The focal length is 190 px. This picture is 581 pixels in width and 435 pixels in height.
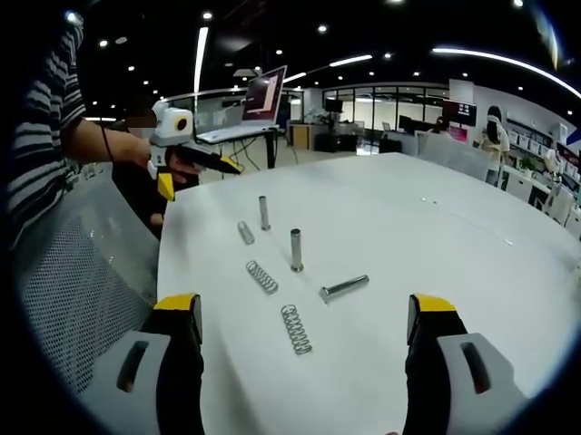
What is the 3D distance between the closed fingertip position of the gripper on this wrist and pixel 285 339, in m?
0.064

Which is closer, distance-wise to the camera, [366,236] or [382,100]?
[366,236]

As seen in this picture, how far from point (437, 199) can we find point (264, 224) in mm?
462

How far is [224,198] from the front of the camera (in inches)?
18.52

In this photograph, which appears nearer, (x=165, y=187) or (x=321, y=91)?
(x=165, y=187)

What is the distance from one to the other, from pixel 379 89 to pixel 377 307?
6.545 metres

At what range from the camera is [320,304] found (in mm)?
191

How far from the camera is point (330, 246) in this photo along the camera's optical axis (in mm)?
284

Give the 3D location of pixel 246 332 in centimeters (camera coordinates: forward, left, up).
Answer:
(15.9, 5.1, -11.6)

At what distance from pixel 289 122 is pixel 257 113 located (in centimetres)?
521.1

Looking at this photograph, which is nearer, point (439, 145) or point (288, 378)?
point (288, 378)

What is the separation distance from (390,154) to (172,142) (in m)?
1.131

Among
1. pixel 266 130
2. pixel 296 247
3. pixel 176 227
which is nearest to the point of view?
pixel 296 247

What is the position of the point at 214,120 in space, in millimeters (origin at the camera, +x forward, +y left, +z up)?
(4962, 2544, 2879)

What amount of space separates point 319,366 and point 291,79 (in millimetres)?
6859

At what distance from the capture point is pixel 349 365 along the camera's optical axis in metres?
0.124

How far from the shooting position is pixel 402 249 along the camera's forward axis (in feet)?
0.865

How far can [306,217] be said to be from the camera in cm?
36.3

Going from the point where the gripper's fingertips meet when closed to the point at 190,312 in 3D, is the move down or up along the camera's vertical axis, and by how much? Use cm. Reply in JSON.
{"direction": "up", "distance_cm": 2.1}

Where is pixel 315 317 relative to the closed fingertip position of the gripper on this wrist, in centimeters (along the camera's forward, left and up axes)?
(5.0, -1.4, -4.3)

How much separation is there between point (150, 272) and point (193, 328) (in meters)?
0.268

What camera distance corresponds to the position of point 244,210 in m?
0.399

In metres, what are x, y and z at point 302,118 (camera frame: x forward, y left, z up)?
(5.411, -0.144, 3.002)

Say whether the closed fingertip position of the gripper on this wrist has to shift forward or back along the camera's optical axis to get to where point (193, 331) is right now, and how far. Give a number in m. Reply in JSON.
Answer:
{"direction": "back", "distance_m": 0.070}

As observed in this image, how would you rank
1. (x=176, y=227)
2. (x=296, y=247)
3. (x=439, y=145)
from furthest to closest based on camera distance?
(x=439, y=145)
(x=176, y=227)
(x=296, y=247)

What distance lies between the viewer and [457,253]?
0.236 metres

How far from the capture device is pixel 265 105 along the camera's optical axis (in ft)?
2.193
